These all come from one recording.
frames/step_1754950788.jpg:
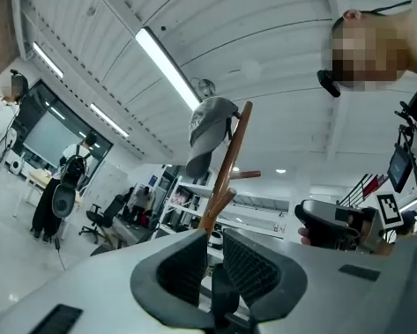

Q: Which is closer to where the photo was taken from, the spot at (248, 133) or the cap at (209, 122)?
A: the cap at (209, 122)
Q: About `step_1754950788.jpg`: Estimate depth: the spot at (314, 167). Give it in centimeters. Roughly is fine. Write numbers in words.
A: one hundred ninety-four centimetres
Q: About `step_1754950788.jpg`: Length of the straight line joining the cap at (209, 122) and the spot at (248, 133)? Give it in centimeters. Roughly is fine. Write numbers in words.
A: two hundred five centimetres
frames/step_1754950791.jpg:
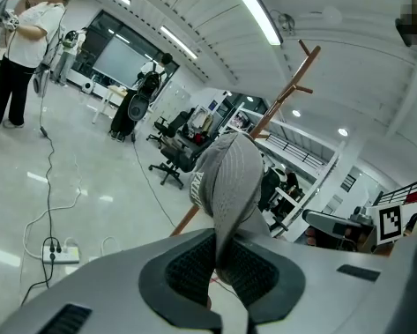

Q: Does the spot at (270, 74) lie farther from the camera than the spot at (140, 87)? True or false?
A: true
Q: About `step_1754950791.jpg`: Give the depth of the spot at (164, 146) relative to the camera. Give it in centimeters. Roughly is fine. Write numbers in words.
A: three hundred sixty-five centimetres
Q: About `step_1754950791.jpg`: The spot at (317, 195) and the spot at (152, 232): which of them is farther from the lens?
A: the spot at (317, 195)
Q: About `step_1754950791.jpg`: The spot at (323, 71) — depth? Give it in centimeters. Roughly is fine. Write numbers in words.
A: one hundred thirty-six centimetres
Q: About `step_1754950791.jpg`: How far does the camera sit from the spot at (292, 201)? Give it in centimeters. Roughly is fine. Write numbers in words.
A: one hundred forty-nine centimetres
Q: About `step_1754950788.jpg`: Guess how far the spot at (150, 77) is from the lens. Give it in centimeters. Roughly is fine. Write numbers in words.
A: one hundred seventy-nine centimetres
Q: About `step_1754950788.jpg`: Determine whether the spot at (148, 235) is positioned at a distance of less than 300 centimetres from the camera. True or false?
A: true
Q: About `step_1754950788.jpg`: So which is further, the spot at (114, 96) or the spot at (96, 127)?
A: the spot at (96, 127)
